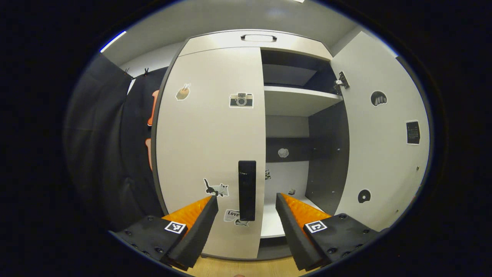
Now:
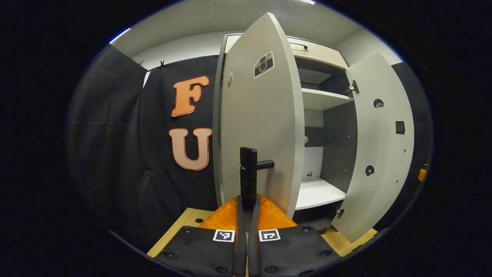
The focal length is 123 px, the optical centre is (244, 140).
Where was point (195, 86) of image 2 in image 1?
hidden
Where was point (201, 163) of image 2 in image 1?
hidden
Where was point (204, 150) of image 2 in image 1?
hidden
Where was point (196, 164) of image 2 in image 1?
hidden
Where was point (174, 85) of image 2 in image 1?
[153, 94]
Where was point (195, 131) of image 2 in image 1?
hidden
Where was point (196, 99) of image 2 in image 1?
hidden
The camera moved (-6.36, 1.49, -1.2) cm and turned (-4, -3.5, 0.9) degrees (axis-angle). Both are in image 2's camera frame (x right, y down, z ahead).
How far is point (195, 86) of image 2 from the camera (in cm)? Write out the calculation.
Match in image 1: hidden, so can't triangulate
Depth by eye ≈ 34.1 cm
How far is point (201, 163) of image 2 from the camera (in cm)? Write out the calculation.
Match in image 1: hidden, so can't triangulate
Depth by eye ≈ 36.1 cm
